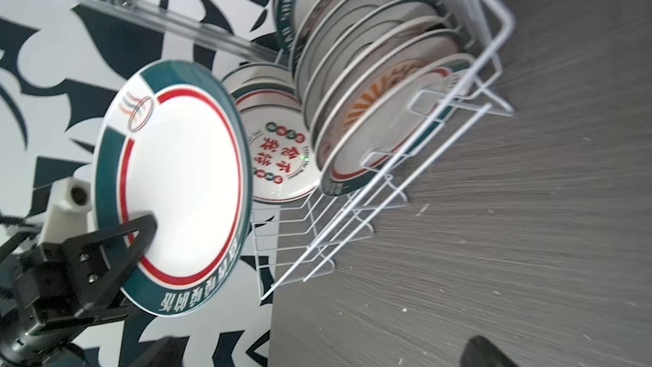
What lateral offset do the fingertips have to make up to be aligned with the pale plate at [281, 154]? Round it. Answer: Left: 8 centimetres.
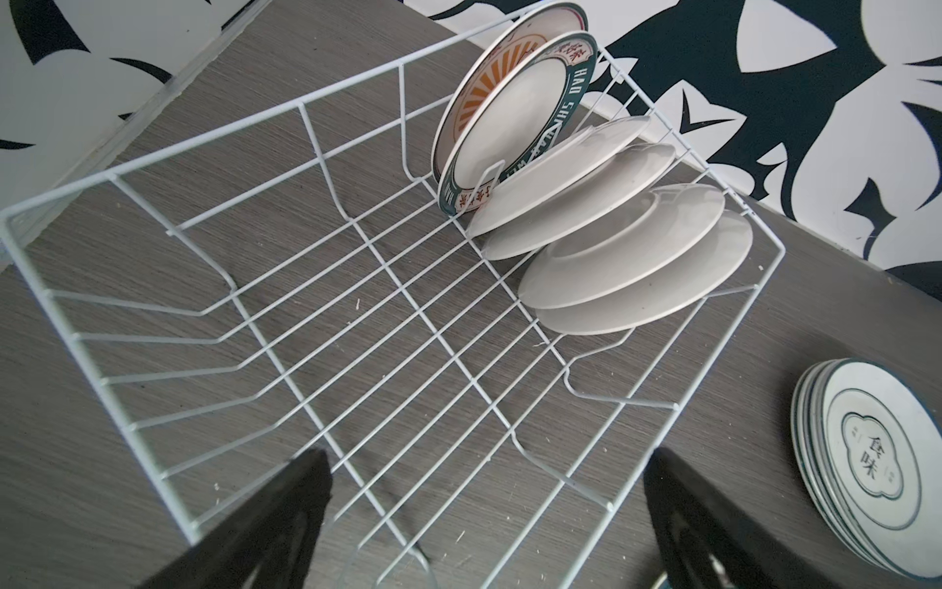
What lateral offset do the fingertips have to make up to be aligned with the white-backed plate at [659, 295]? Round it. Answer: Right: 12 centimetres.
